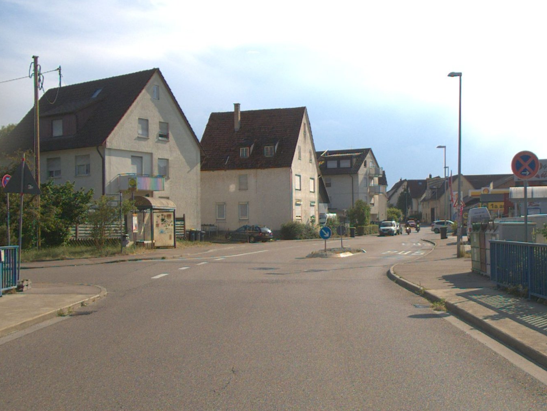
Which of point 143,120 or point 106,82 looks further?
point 106,82

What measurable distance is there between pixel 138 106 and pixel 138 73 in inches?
133

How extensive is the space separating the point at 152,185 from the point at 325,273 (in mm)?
28829

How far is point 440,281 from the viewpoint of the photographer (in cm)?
1524

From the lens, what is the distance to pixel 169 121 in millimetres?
49787

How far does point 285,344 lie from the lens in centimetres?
797

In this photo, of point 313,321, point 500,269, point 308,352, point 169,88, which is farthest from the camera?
point 169,88

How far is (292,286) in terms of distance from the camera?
15.1 meters

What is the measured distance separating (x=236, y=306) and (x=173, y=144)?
129ft

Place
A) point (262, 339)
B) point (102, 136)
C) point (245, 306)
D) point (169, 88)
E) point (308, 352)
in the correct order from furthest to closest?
point (169, 88), point (102, 136), point (245, 306), point (262, 339), point (308, 352)

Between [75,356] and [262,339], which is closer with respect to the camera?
[75,356]

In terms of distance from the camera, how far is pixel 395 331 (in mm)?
9017

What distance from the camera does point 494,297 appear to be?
38.4 feet

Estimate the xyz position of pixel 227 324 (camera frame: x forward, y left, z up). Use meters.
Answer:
(9.58, 0.67, -1.65)

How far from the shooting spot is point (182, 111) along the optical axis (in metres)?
50.6

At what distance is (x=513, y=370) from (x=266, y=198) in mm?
57236

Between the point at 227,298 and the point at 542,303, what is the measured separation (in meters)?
5.86

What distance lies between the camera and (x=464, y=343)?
8.02 meters

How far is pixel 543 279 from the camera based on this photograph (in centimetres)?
1123

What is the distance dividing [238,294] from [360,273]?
269 inches

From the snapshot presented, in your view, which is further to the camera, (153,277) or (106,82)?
(106,82)

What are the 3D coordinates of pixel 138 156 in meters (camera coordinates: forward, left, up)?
(47.45, 9.56, 3.31)

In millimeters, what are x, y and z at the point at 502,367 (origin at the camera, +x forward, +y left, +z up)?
(6764, -2402, -1618)
